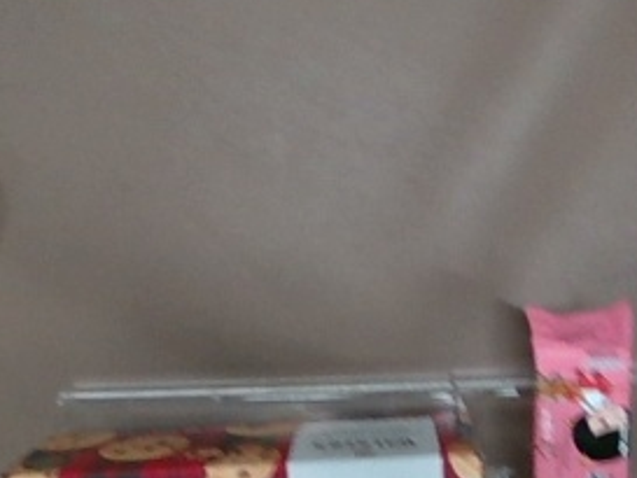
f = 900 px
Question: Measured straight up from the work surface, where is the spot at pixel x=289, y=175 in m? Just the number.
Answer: 0.000

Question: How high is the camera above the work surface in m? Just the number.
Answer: 0.536

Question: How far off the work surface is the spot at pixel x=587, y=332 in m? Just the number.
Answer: 0.058

